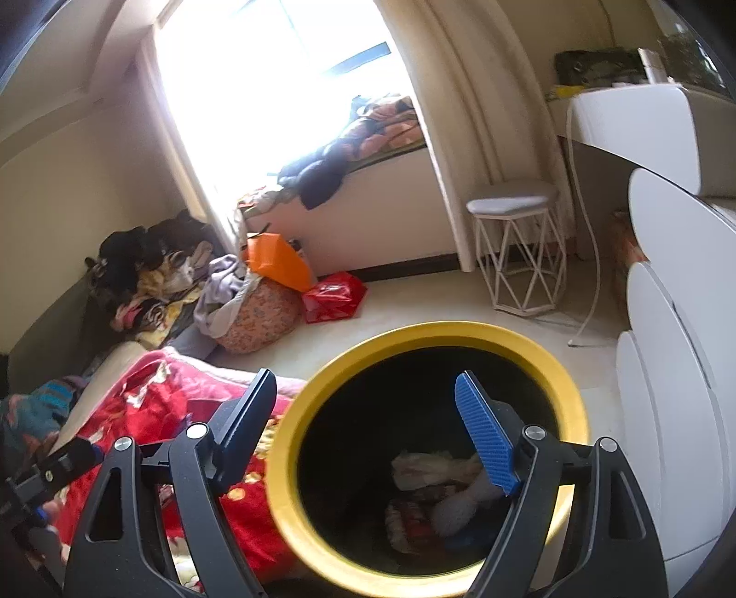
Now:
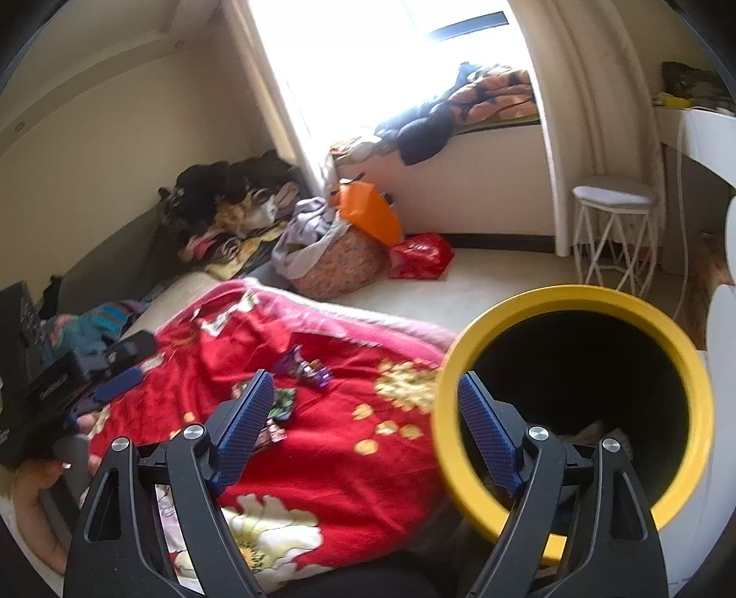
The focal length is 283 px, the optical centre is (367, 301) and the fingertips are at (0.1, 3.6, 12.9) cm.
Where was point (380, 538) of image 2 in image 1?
[258, 568]
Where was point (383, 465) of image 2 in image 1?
[251, 508]
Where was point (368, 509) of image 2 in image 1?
[244, 544]
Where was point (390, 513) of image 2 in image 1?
[263, 547]
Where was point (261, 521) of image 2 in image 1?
[178, 556]
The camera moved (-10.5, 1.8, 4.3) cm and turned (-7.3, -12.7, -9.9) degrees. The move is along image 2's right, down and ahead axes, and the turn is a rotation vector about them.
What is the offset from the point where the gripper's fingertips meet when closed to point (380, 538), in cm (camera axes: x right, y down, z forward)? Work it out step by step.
In image 1: (258, 568)
Lens distortion: too large to triangulate
Depth by eye ≈ 15.5 cm
Right of the camera ≈ 1.0 cm
Down from the camera ≈ 17.6 cm
Offset = (right, down, depth) − fingertips = (1.0, 17.6, 15.5) − (0.1, 3.6, 12.9) = (0.9, 14.0, 2.6) cm
Between the fingers? no
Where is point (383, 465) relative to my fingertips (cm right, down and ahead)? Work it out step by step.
In image 1: (251, 508)
Lens distortion: too large to triangulate
Depth by eye ≈ 20.1 cm
Right of the camera ≈ 1.3 cm
Down from the camera ≈ 13.2 cm
Offset = (right, down, depth) − fingertips = (1.3, 13.2, 20.1) − (0.1, 3.6, 12.9) = (1.2, 9.6, 7.2) cm
Between the fingers? no
